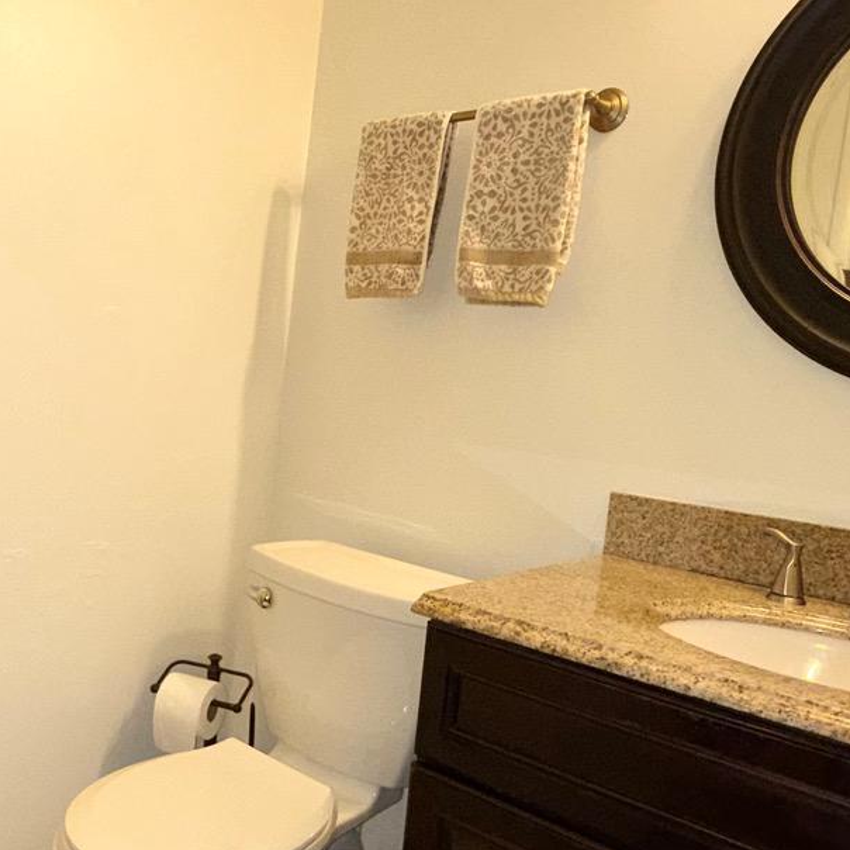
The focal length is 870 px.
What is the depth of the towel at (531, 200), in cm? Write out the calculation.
Edge pixels: (538, 95), (507, 307)
Physical span ~ 35.6 cm
Apparent span = sqrt((538 - 507)**2 + (307 - 95)**2) = 214 px
Depth = focal length * physical span / apparent span = 870 * 35.6 / 214 = 144.7 cm
